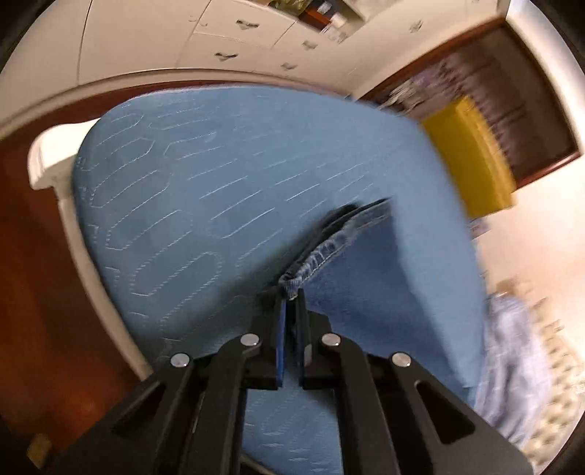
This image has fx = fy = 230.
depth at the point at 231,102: 19.4 cm.
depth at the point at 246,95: 20.9 cm.
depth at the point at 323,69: 143.5 cm.
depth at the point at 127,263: 10.7 cm.
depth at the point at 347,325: 18.3 cm.
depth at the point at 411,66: 161.1 cm.
